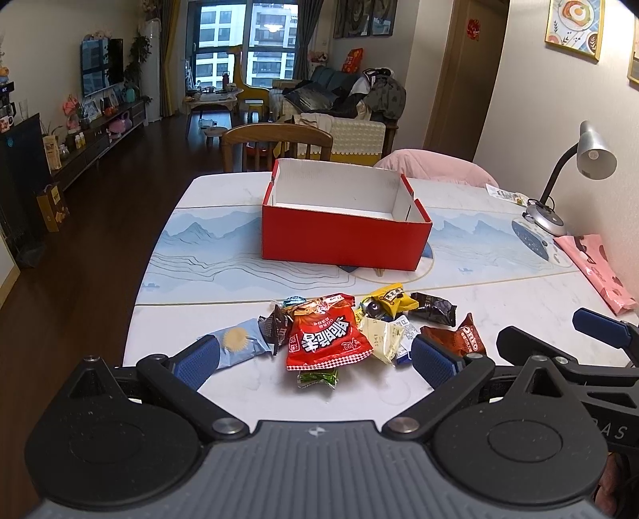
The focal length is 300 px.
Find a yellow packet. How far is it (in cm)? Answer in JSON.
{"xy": [395, 302], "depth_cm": 42.1}
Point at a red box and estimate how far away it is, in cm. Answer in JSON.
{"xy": [331, 213], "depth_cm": 44.7}
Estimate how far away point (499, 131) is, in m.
1.15
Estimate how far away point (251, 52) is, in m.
3.91
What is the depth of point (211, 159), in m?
2.73
